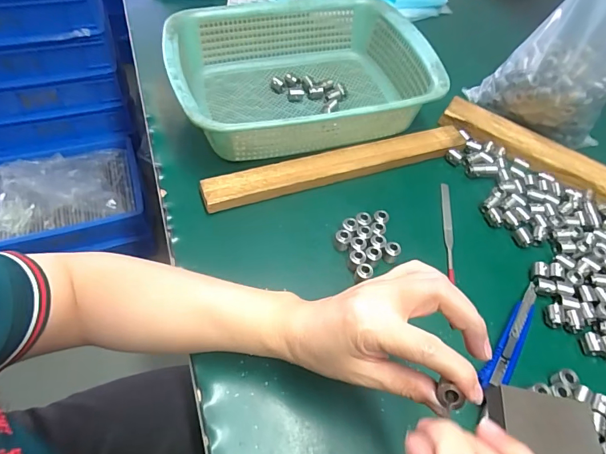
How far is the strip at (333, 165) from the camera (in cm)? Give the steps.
Endpoints: (200, 197), (465, 136)
Actual size ≈ 30.0 cm
Size in the image = √((465 − 200)² + (197 − 136)²) = 272 px
Focal length ≈ 410 px
Depth = focal length × actual size ÷ size in the image = 410 × 30.0 ÷ 272 = 45.2 cm
